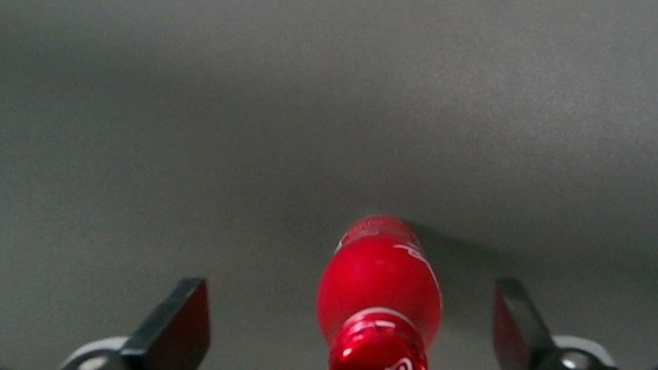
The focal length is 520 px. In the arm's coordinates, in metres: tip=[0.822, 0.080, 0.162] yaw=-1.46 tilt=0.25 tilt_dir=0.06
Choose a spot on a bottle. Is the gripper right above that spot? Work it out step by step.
Bottle: pixel (378, 292)
Going straight down, the gripper lands at: (350, 270)
Error right in the image: about 0.010 m
Error up in the image: about -0.005 m
Image right, in the arm's axes = (cos(yaw), sin(yaw)) = (cos(-1.46), sin(-1.46)) = (0.111, -0.994)
Image up, in the arm's axes = (-sin(yaw), cos(yaw)) = (0.994, 0.111)
Move = error right * image right + error up * image up = 0.010 * (0.111, -0.994) + (-0.005) * (0.994, 0.111) = (-0.004, -0.010) m
New position = tip + move = (0.822, 0.080) + (-0.004, -0.010) = (0.818, 0.070) m
Length of the move = sqrt((-0.004)^2 + (-0.010)^2) = 0.011 m
Lined up (within 0.02 m)? 0.011 < 0.02, so yes
